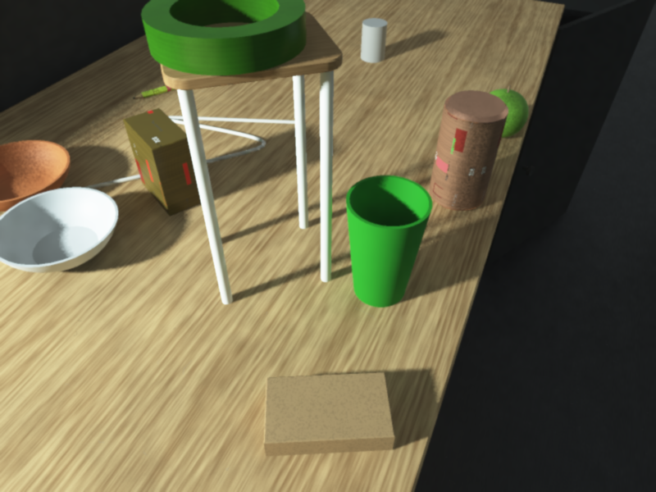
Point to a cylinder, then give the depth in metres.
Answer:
[373, 39], 0.861 metres

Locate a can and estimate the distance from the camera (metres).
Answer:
(466, 148), 0.532 metres

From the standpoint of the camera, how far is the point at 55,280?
0.509 metres

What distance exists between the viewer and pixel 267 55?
33.2cm

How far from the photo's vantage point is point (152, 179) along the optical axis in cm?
57.3

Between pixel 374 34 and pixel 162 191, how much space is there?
49.4 centimetres

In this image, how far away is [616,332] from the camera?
4.648 feet

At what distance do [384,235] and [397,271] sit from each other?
0.050 metres

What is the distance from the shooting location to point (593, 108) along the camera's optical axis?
4.711 feet

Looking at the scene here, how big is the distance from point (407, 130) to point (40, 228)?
1.585ft

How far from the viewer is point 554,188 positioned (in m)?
1.592

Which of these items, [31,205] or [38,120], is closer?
[31,205]

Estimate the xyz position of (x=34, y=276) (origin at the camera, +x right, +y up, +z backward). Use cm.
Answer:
(-29.7, -3.1, -51.3)

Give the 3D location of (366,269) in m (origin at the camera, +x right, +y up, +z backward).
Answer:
(0.034, -0.021, -0.450)

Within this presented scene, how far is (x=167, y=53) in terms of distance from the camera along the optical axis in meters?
0.331

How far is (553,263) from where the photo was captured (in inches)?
63.47

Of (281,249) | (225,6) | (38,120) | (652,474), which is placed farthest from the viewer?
(652,474)

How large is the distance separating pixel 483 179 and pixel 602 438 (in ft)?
3.108

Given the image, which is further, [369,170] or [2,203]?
[369,170]
